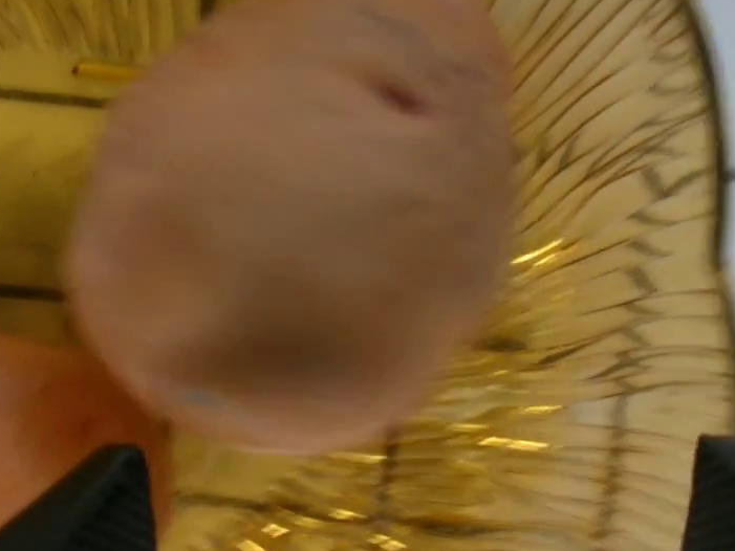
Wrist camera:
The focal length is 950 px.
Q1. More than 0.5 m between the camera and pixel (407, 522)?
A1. No

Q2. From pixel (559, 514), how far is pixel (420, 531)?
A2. 0.029 m

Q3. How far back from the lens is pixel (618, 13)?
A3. 0.179 m

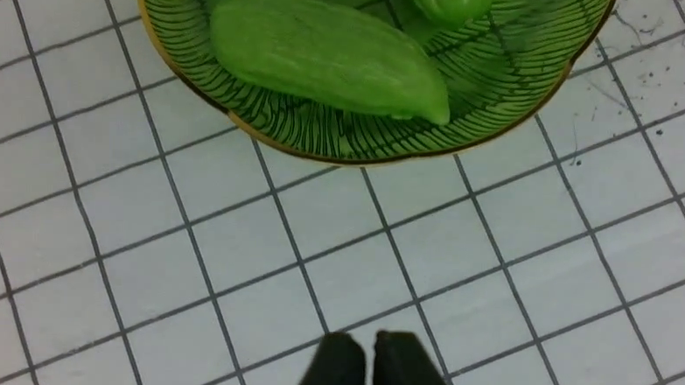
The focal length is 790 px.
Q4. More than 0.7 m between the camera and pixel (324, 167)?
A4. No

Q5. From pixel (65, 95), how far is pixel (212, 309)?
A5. 0.141 m

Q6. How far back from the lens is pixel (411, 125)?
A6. 0.410 m

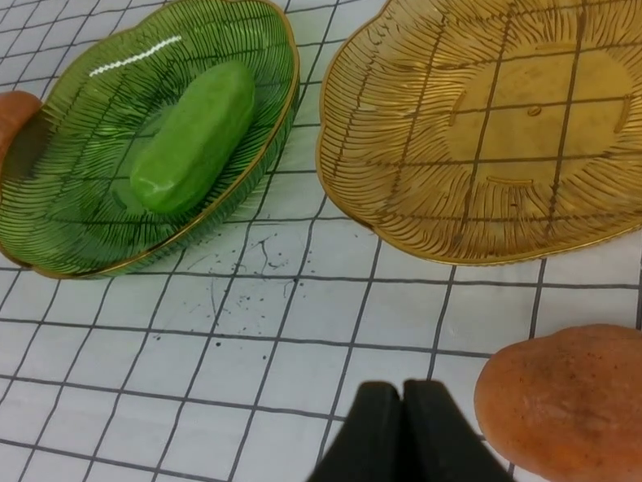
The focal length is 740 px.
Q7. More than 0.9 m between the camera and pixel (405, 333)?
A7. No

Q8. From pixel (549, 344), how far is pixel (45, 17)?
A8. 0.670 m

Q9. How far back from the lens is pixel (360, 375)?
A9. 0.382 m

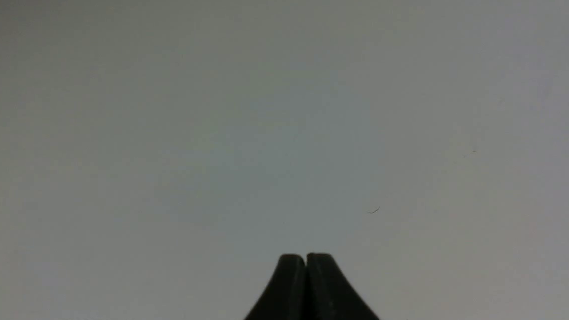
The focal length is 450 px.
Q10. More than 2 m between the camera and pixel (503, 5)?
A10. No

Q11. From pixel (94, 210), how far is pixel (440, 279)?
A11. 0.691 m

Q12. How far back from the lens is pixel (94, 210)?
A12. 0.948 m

